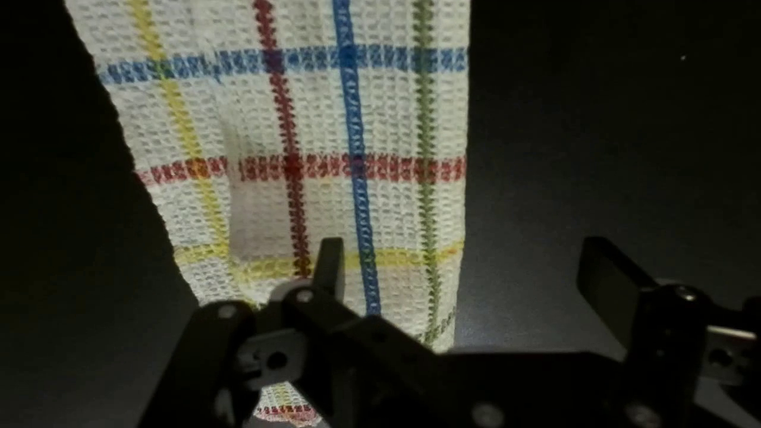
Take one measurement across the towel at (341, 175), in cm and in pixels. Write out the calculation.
True span ≈ 14.0 cm
Edges: (138, 175), (465, 175)
Span in the image = 465 - 138 = 327 px
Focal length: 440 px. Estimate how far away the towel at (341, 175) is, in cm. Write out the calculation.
Depth = focal length · true span / span in the image = 440 · 14.0 / 327 = 18.8 cm
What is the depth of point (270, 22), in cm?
15.9
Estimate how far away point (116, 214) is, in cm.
20.3
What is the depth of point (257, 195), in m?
0.19
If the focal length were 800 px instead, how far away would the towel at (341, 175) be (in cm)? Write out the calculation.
Depth = focal length · true span / span in the image = 800 · 14.0 / 327 = 34.3 cm
